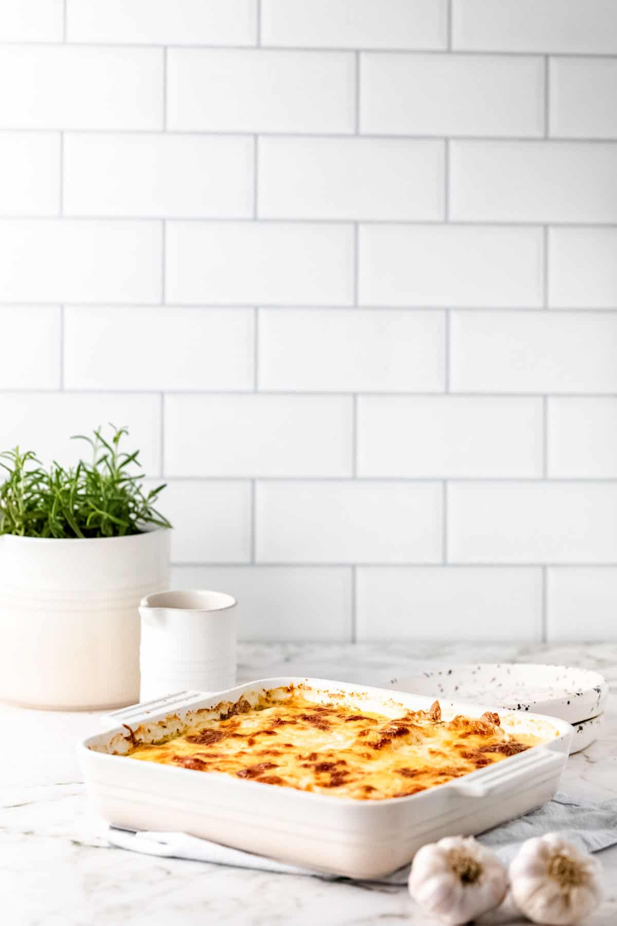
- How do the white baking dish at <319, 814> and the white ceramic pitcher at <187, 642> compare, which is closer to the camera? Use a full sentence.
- In the comparison between the white baking dish at <319, 814> and the white ceramic pitcher at <187, 642>, the closer to the camera is the white baking dish.
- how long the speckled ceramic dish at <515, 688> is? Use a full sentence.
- The overall length of the speckled ceramic dish at <515, 688> works out to 17.3 cm.
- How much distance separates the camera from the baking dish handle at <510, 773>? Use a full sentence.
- Looking through the camera, the baking dish handle at <510, 773> is about 94.5 cm away.
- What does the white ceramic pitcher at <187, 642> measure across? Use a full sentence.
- The physical width of the white ceramic pitcher at <187, 642> comes out to 8.3 cm.
